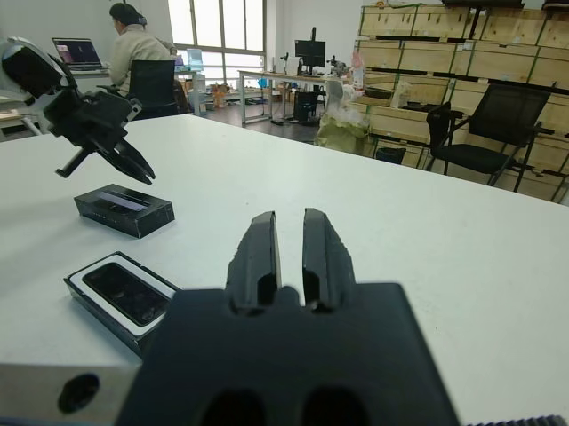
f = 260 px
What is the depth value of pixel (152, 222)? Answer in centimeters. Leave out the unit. 31.9
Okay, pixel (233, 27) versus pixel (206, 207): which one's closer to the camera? pixel (206, 207)
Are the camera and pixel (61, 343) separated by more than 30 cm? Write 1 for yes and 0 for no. 0
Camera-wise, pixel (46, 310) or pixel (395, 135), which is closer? pixel (46, 310)
